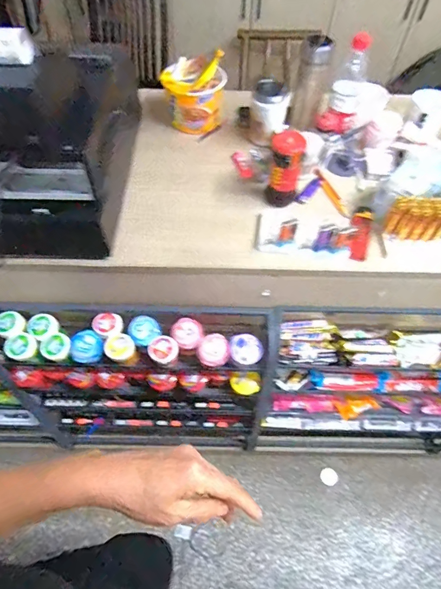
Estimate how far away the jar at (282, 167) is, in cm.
74.8
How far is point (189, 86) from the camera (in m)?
0.832
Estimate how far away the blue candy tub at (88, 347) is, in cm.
79.4
